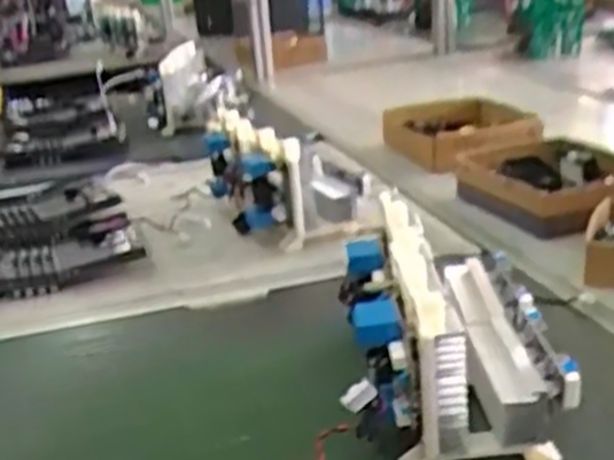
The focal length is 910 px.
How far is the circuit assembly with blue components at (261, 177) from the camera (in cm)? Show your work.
Opposite edges: (236, 109), (243, 235)
Real span ≈ 15.9 cm
Span in the image = sqrt((243 - 236)^2 + (235 - 109)^2) = 126 px
Depth = focal length * real span / span in the image = 910 * 15.9 / 126 = 114.8 cm
